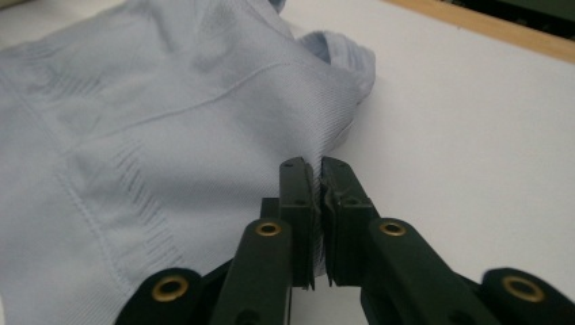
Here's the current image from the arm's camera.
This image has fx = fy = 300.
Work out how far the spot at (x=350, y=211) is from the camera's viewpoint.
a. 0.171 metres
b. 0.083 metres
b.
The fabric at (x=136, y=122) and the spot at (x=174, y=249): which of them is farther from the lens?
a. the fabric at (x=136, y=122)
b. the spot at (x=174, y=249)
a.
Which is nearer to the camera, would you say: the spot at (x=172, y=115) or the spot at (x=362, y=226)?
a. the spot at (x=362, y=226)
b. the spot at (x=172, y=115)
a.
Which one is more in the foreground, the spot at (x=83, y=16) or the spot at (x=454, y=99)?
a. the spot at (x=454, y=99)
b. the spot at (x=83, y=16)
a.
Could you estimate how far the spot at (x=130, y=280) is from the camera?
a. 0.441 metres
b. 0.204 metres
c. 0.300 metres
d. 0.139 metres
d.
